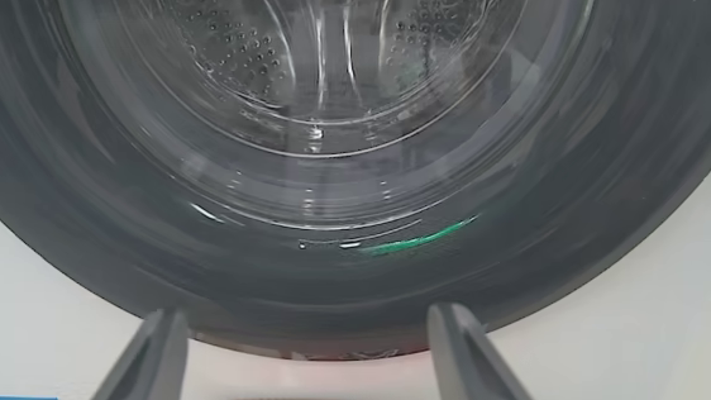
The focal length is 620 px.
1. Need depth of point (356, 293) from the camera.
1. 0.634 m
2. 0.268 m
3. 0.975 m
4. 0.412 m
4
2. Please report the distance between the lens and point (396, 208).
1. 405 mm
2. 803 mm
1
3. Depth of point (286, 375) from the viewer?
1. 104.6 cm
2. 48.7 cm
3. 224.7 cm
2
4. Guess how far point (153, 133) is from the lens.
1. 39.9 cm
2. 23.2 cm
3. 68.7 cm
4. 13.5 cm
1
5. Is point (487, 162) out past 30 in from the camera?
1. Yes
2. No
2
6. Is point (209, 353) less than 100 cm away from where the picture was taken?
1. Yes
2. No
1
